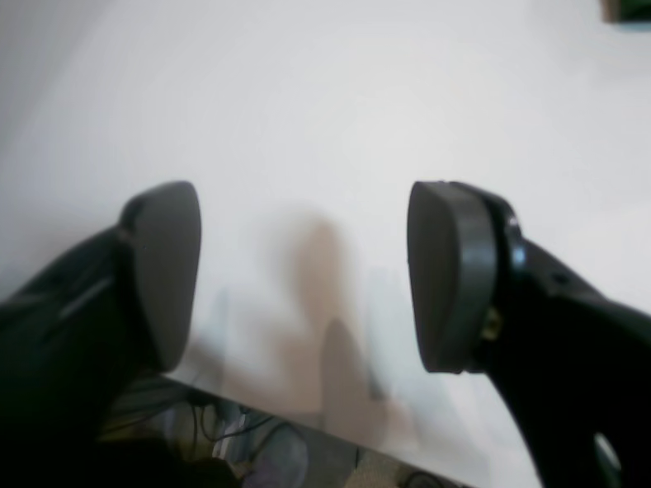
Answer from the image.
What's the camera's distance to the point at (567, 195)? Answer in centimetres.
14.7 cm
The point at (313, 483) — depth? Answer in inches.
34.5 in
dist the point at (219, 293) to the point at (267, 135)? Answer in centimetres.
7.4 cm
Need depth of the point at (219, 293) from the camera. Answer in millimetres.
195 mm
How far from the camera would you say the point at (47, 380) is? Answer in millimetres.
64 mm
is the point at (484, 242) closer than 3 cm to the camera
nope
